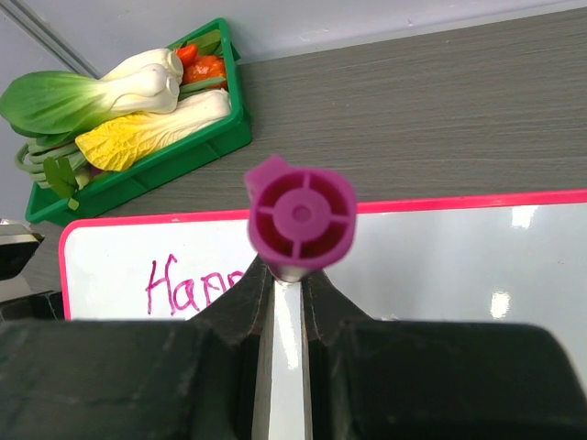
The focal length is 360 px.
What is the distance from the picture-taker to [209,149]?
48.5 centimetres

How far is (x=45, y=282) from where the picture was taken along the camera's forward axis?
0.540m

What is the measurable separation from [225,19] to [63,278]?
46.7cm

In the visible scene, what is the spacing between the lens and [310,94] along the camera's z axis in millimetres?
496

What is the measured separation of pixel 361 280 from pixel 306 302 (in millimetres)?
99

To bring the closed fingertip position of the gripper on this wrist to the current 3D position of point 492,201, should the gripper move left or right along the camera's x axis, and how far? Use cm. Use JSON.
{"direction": "right", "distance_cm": 9.1}

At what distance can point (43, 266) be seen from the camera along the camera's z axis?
0.559m

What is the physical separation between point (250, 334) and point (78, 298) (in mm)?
258

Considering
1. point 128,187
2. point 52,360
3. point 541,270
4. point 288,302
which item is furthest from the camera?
point 128,187

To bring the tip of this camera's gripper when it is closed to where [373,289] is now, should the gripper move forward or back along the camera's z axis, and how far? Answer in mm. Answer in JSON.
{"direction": "forward", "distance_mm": 34}

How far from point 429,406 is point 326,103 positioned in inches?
18.87

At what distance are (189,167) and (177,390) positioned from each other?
0.502m

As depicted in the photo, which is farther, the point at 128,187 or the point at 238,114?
the point at 128,187

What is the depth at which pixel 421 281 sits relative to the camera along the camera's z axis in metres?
0.174

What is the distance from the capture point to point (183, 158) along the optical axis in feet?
1.595

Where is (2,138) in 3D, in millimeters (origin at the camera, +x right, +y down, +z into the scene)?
(-523, -145, 635)

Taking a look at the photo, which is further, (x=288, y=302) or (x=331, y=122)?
(x=331, y=122)

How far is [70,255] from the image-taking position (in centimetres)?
26.9

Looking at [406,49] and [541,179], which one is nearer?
[541,179]

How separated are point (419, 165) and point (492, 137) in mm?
76

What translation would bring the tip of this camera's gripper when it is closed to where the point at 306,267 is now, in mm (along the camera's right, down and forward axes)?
(5, -11, -96)

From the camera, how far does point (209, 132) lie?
45.0cm

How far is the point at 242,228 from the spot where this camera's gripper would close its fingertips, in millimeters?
70

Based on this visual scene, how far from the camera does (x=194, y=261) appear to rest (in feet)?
0.748

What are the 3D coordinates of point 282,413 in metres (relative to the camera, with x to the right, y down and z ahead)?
(-0.007, 0.113, 0.209)

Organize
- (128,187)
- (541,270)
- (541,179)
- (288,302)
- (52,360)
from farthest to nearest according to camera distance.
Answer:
(128,187) > (541,179) > (288,302) > (541,270) > (52,360)

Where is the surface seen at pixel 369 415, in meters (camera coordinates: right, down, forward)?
(0.007, 0.017, 0.032)
